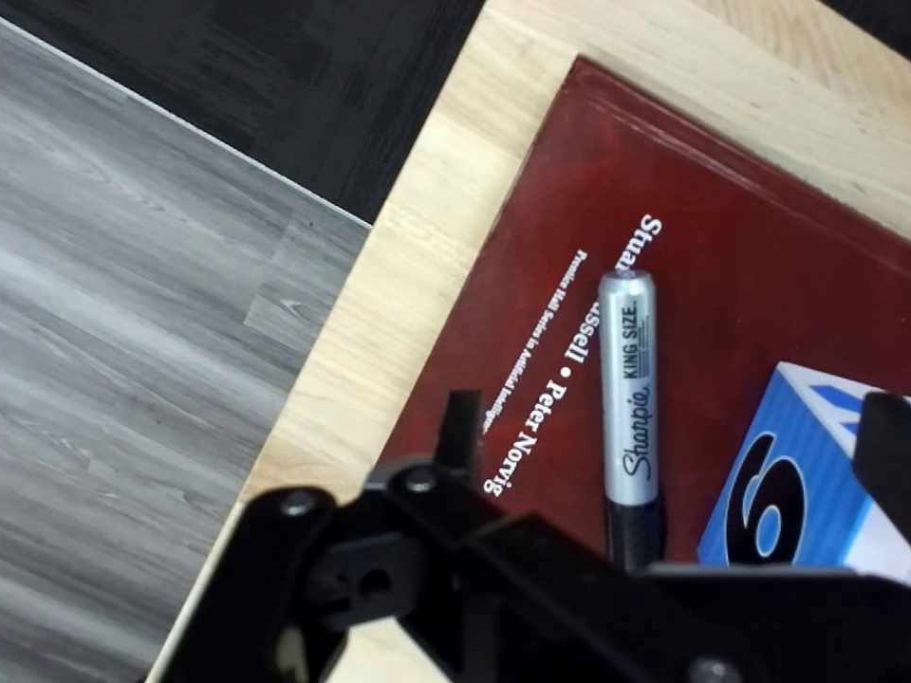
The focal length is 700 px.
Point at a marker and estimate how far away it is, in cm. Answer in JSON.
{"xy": [628, 287], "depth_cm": 24.6}
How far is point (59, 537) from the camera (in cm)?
139.3
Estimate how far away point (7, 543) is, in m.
1.40
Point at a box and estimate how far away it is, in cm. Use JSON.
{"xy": [806, 520], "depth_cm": 21.2}
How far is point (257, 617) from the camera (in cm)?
8.5
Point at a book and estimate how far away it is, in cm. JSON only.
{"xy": [792, 283], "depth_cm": 26.0}
